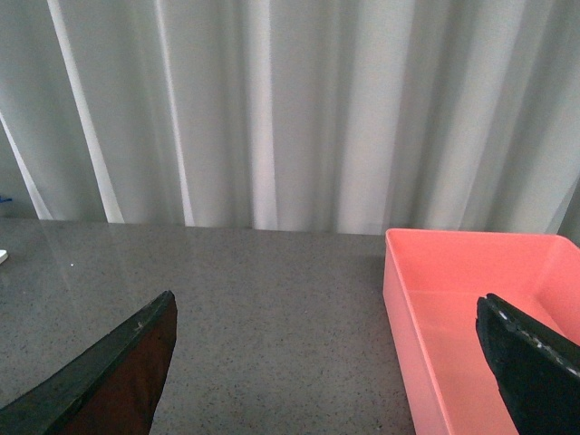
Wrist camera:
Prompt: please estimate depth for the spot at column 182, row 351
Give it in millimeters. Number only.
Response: 450

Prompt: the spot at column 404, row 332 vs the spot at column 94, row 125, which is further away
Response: spot at column 94, row 125

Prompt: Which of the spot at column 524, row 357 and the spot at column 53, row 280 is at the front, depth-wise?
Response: spot at column 524, row 357

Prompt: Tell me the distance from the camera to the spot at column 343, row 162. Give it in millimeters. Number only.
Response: 658

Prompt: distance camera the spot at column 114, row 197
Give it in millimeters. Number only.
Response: 699

